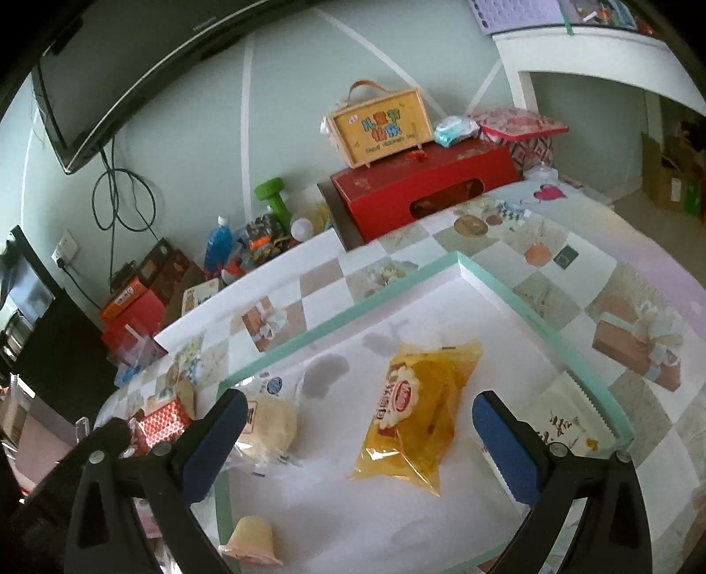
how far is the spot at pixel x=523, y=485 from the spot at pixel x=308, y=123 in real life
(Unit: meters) That's roughly 0.697 meters.
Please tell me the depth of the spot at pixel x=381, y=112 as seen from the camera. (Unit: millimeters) 452 millimeters or so.
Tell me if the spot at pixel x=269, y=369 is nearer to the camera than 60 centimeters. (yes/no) yes
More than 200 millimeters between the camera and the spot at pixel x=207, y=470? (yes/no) no
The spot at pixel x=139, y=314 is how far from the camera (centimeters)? That's 50.9 centimeters.
